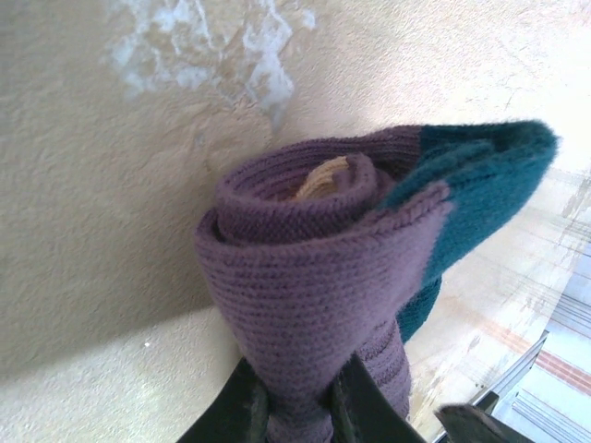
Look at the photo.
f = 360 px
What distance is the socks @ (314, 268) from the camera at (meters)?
0.06 m.
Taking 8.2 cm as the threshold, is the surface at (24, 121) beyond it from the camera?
No.
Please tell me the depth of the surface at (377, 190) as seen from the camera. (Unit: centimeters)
8 cm.
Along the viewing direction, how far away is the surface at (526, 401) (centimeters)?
63 cm.
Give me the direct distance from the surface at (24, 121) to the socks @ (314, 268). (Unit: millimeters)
55 mm.
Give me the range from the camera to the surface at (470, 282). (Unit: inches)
9 in.
